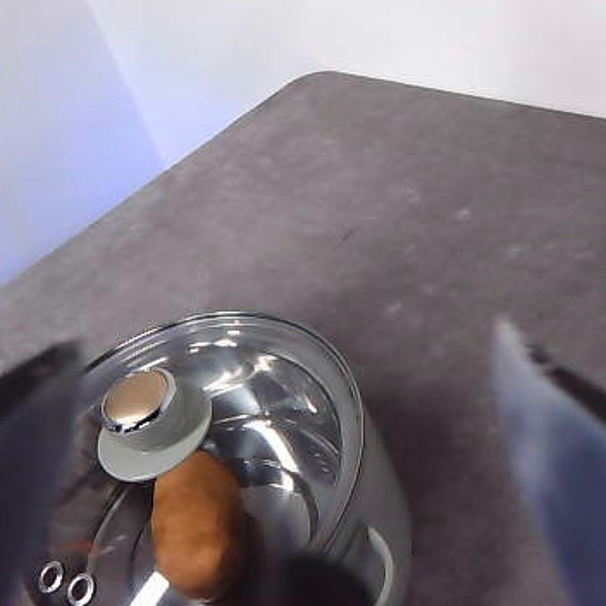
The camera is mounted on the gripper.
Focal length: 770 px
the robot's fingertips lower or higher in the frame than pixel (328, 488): higher
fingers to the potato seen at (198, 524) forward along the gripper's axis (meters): 0.247
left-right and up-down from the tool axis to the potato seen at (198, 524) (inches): left: 2.2, down: 10.6
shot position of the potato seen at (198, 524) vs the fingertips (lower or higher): lower
